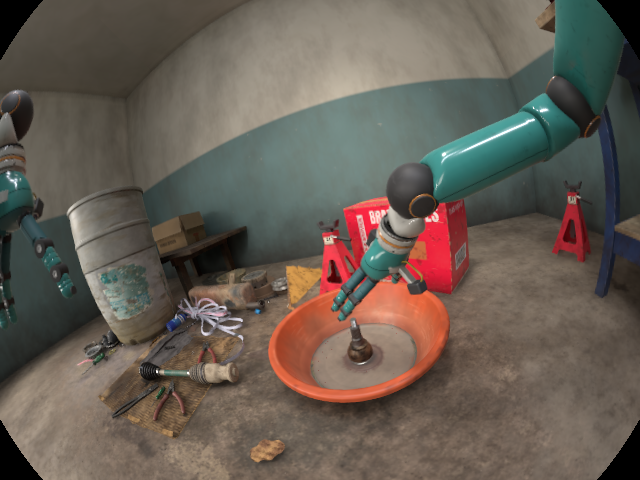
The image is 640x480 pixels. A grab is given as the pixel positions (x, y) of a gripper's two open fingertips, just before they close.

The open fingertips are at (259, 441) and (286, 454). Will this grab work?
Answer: Yes

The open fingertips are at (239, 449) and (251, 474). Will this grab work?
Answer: No

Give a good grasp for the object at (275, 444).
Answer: [[254, 442], [280, 460]]

